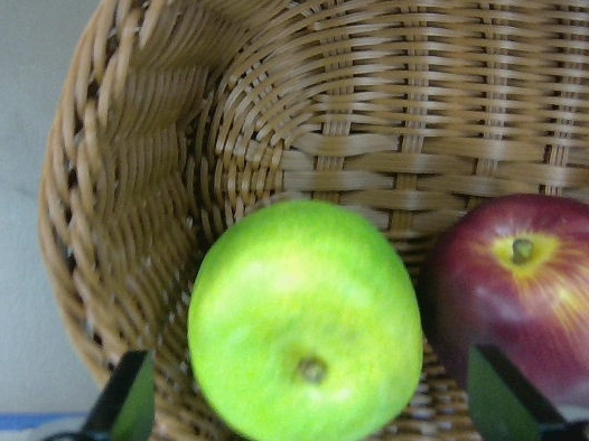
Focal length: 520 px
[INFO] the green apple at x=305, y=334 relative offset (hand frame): left: 0.001 meters, then up: 0.008 meters, then forward: 0.000 meters
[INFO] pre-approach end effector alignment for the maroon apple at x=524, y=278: right: 0.073 meters, then up: 0.021 meters
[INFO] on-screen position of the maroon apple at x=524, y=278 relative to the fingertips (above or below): above
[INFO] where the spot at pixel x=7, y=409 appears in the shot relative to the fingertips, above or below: below
